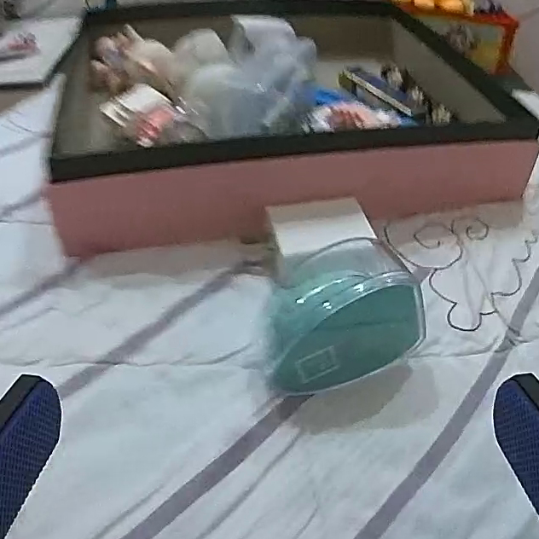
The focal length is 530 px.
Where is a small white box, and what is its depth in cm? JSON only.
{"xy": [301, 229], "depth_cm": 25.8}
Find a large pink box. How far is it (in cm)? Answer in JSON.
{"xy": [188, 191], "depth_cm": 25.4}
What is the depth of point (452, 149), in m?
0.278
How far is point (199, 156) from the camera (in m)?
0.245
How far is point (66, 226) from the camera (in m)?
0.249
